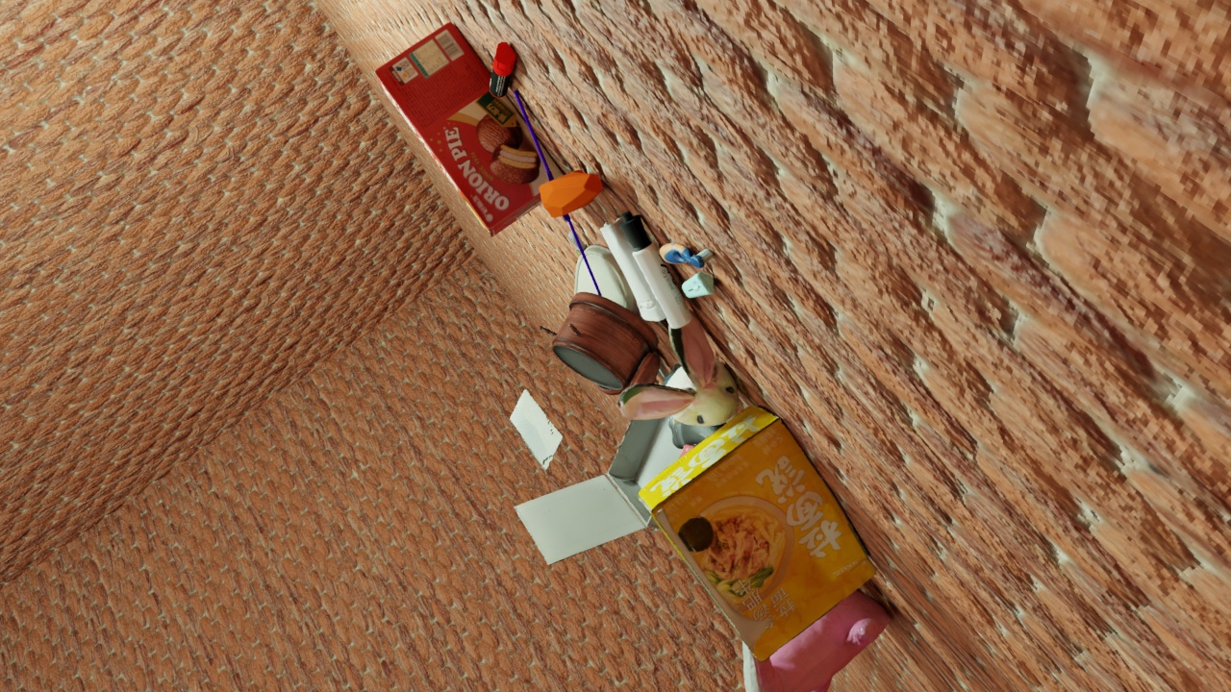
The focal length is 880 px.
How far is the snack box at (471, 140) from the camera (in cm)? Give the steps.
Edge pixels: (411, 45), (529, 209)
Real span ≈ 24.5 cm
Span in the image = √((529 - 411)² + (209 - 45)²) = 202 px
Distance = focal length × real span / span in the image = 880 × 24.5 / 202 = 106.7 cm
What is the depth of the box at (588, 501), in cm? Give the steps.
Edge pixels: (539, 551), (681, 450)
Real span ≈ 26.8 cm
Span in the image = √((681 - 539)² + (551 - 450)²) = 174 px
Distance = focal length × real span / span in the image = 880 × 26.8 / 174 = 135.5 cm
